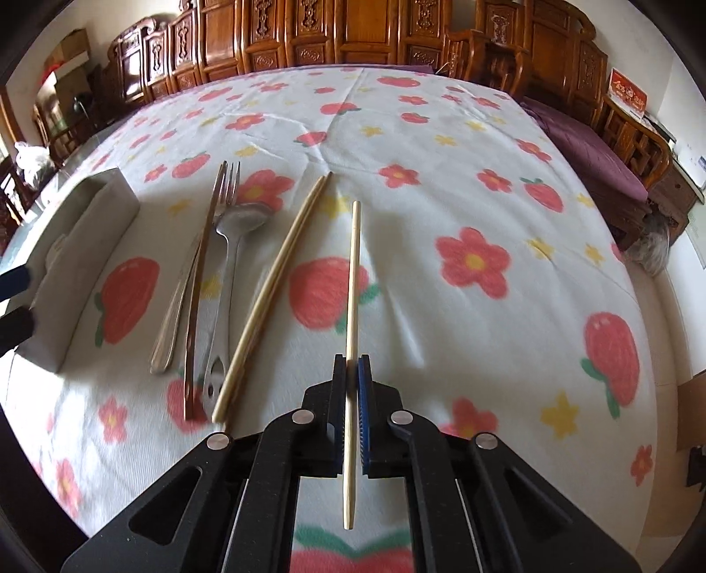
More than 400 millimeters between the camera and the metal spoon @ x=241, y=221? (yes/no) no
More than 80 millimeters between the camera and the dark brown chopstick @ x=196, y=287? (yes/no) yes
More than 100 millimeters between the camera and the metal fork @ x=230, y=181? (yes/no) yes
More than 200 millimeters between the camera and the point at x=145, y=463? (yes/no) no
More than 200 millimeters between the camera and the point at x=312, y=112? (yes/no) yes
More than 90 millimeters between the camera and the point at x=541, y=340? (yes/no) yes
